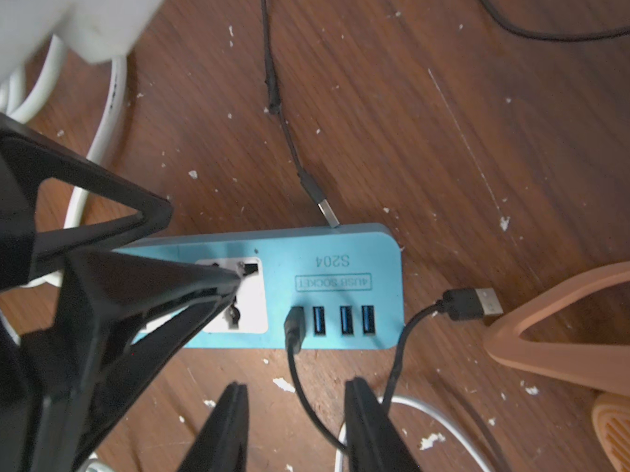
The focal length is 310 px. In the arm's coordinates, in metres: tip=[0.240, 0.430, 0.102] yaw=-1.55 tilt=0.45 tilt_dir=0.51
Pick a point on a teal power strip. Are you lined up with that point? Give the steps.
Teal power strip: pixel (326, 270)
Spot straight below the gripper: (300, 345)
Gap right in the picture ≈ 0.010 m
Gap up in the picture ≈ 0.029 m
Picture right, in the arm's axes = (cos(yaw), sin(yaw)) = (cos(-1.55), sin(-1.55)) = (0.021, -1.000)
Picture up, in the arm's axes = (-sin(yaw), cos(yaw)) = (1.000, 0.021)
Move = gap right * picture right + gap up * picture up = 0.010 * (0.021, -1.000) + 0.029 * (1.000, 0.021) = (0.029, -0.009) m
Goal = tip + move = (0.240, 0.430) + (0.029, -0.009) = (0.269, 0.421) m
Length of the move = sqrt(0.029^2 + (-0.009)^2) = 0.030 m
Lined up (within 0.02 m)? 0.030 >= 0.02, so no
